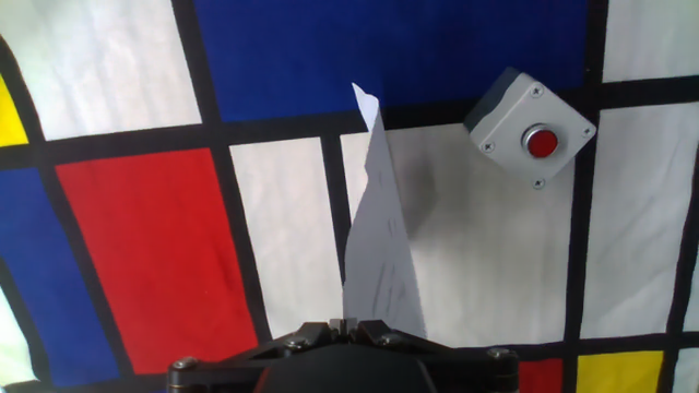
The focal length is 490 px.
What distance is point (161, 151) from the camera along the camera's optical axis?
0.526 metres

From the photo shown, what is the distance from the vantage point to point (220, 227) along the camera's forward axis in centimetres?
56.3

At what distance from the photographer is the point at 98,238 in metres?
0.569

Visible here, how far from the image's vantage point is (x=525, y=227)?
1.835ft

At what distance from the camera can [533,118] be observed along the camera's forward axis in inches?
16.69

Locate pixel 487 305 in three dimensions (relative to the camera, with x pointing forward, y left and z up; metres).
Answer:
(0.602, -0.164, -0.138)

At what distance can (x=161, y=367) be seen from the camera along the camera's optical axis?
2.116 ft

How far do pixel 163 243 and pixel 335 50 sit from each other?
0.297m

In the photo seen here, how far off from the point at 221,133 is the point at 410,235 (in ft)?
0.776

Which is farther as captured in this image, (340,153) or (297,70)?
(340,153)

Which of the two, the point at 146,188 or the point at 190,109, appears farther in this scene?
the point at 146,188

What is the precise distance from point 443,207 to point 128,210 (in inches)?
13.90

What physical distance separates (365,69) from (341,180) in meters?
0.122

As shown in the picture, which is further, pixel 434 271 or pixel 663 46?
pixel 434 271

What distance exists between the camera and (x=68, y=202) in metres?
0.551

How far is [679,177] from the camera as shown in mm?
532

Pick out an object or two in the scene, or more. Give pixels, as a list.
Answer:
- paper (376, 257)

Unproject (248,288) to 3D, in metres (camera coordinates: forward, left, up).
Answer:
(0.597, 0.126, -0.117)
